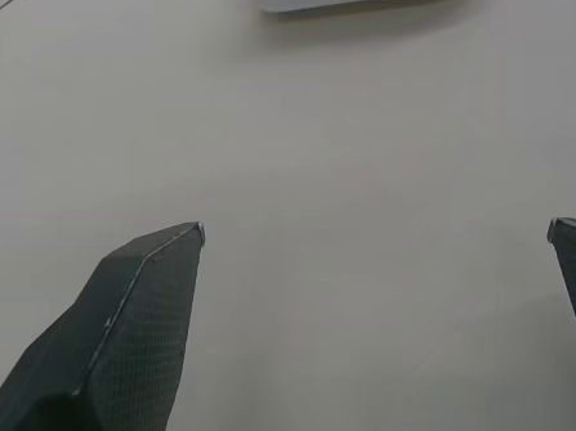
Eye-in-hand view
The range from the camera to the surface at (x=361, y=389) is 10.3 cm.
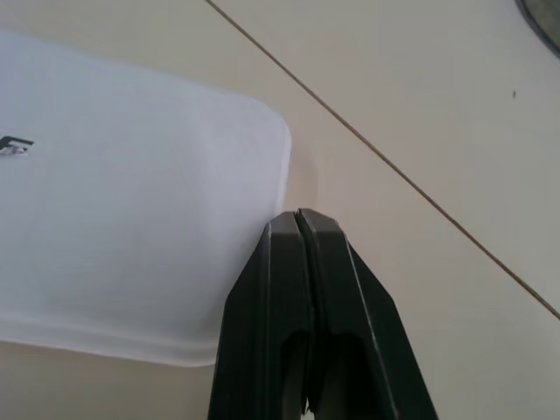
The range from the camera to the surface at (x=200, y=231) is 9.0 cm.
